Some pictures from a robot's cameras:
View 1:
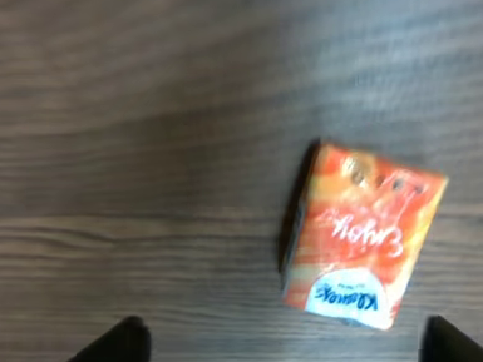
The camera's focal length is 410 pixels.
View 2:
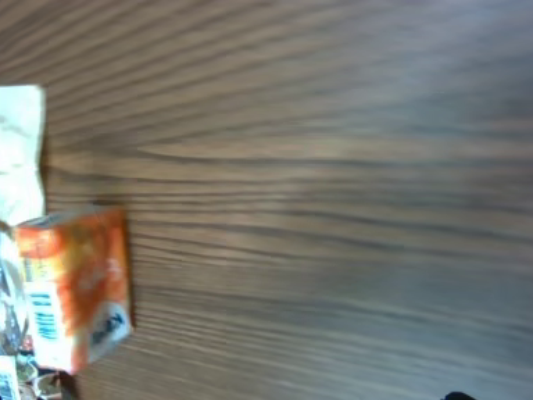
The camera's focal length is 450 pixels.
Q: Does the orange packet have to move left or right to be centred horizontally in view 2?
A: right
